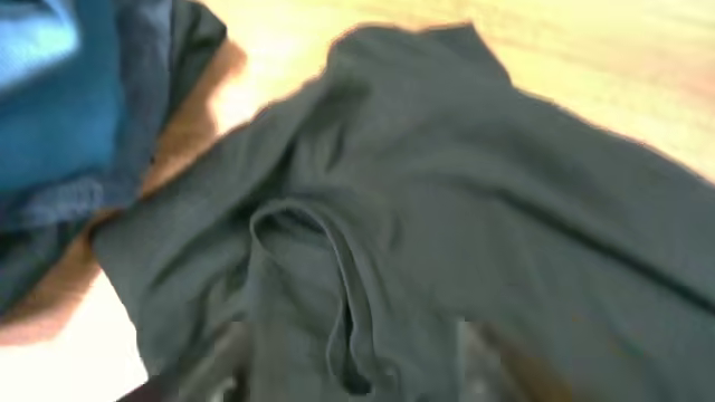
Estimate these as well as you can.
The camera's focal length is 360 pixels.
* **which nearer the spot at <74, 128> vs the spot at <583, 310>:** the spot at <74, 128>
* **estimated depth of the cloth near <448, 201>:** 27.0 centimeters
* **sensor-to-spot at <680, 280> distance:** 27.1 centimeters
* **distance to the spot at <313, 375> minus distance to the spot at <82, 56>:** 4.3 centimeters
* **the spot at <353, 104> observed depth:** 29.0 centimeters
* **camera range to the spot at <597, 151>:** 30.5 centimeters
